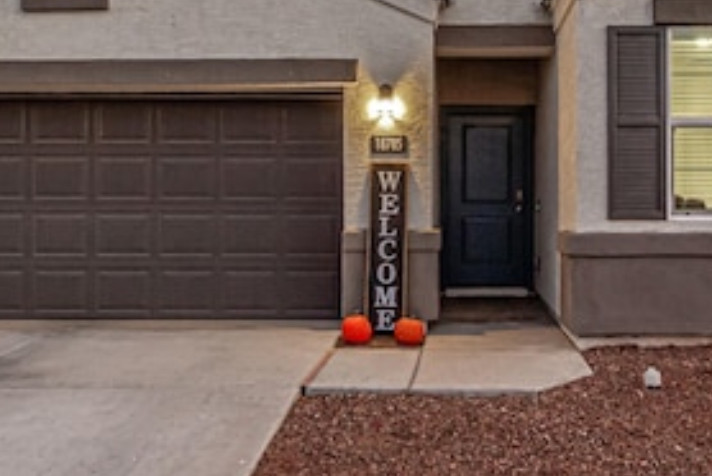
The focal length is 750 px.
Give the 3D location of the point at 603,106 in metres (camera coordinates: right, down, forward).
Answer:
(2.24, -1.19, 6.49)

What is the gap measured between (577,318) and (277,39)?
396 centimetres

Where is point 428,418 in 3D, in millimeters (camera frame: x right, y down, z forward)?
(486, 1145, 4749)

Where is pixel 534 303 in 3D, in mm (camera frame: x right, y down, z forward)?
(2216, 797, 8988)

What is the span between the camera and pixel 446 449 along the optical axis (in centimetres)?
424

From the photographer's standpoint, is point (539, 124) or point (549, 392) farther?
point (539, 124)

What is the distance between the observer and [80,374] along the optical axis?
5.89 meters

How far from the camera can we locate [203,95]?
7.93m

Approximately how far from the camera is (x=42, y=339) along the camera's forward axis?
7.19 m

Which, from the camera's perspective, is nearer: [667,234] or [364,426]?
[364,426]

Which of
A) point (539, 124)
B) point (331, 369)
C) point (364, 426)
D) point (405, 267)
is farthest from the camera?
point (539, 124)

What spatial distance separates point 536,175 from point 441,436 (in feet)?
18.6

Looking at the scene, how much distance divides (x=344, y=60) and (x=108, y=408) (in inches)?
155

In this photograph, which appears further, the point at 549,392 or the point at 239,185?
the point at 239,185

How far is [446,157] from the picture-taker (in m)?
9.83

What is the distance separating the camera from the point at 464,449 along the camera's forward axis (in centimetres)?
423

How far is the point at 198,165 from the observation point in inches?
315

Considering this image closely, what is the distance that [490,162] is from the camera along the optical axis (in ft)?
32.0

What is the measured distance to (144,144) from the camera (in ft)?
26.5

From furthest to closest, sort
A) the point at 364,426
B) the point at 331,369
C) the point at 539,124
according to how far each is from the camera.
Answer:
the point at 539,124 → the point at 331,369 → the point at 364,426

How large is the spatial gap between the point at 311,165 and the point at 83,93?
96.1 inches

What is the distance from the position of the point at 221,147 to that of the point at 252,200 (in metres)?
0.65

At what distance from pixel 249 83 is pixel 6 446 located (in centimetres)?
413
